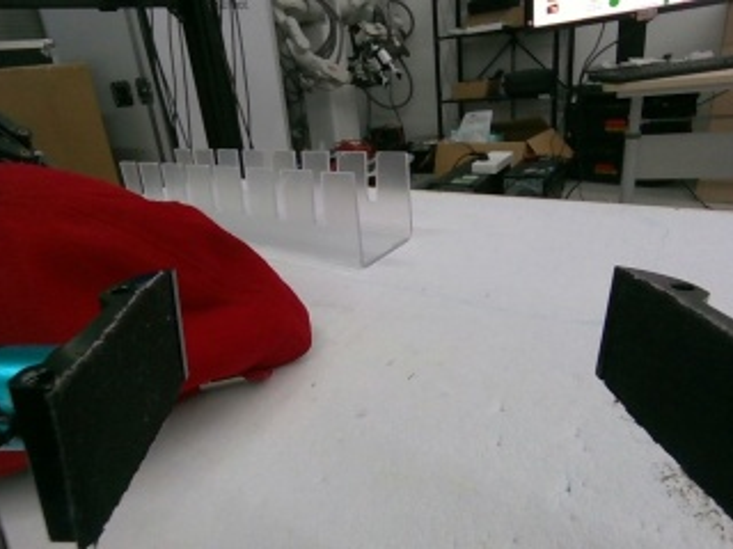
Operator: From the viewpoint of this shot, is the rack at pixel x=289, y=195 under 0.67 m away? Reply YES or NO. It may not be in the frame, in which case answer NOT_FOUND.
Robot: YES.
